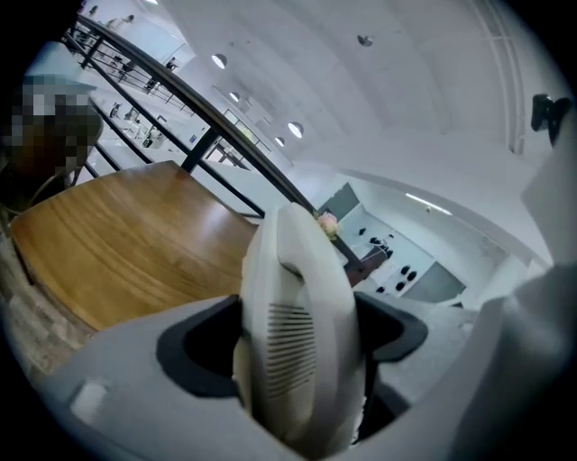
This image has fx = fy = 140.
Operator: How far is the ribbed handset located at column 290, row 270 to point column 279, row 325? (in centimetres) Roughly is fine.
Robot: ~4 centimeters
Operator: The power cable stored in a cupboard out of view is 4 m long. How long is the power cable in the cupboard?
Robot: The power cable is 4 m long.
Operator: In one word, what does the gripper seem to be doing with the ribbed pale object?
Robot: Grasping
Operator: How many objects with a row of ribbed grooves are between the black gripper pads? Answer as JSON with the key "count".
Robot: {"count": 1}
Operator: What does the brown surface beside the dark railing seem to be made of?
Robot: Wood or wood veneer
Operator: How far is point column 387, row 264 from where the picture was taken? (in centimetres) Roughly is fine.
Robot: ~308 centimeters
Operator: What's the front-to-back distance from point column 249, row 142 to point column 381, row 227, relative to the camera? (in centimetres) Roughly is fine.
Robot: ~311 centimeters
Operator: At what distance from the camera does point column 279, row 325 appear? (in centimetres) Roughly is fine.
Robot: ~7 centimeters
